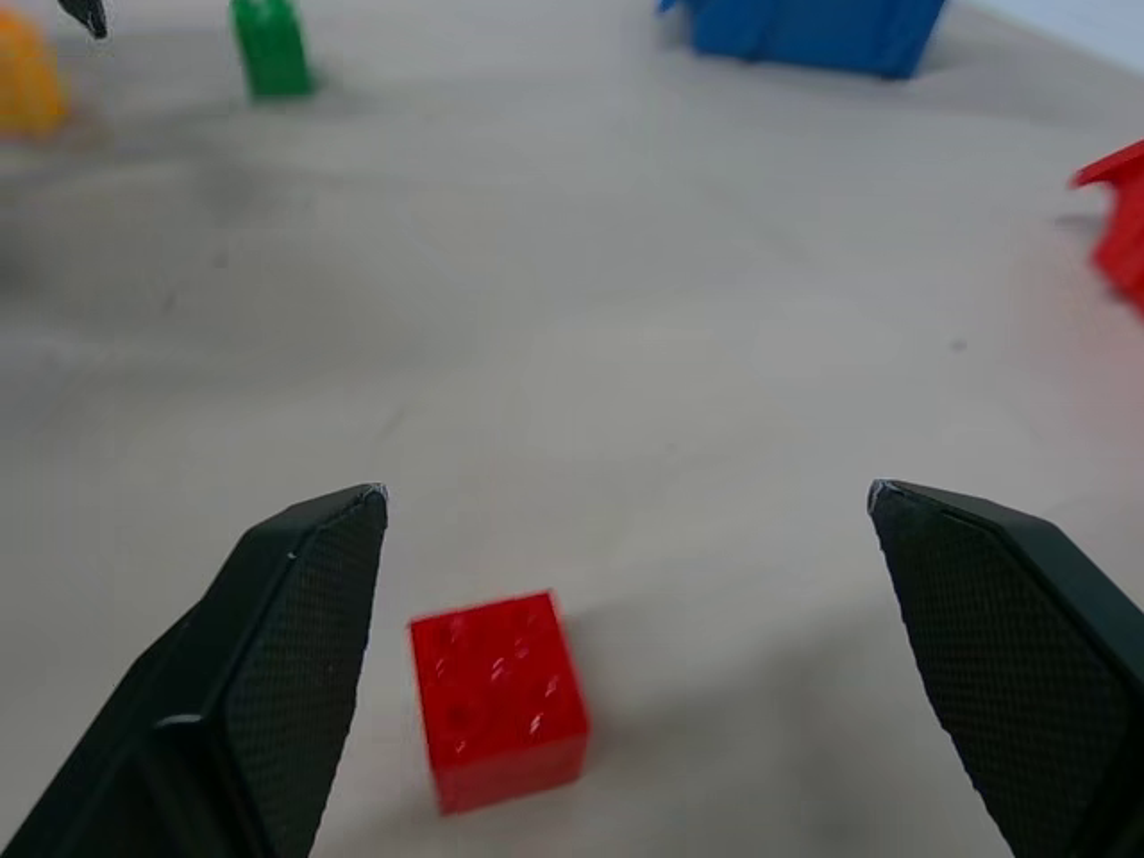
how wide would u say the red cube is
3 cm.
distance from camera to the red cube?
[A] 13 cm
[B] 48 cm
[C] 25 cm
[A] 13 cm
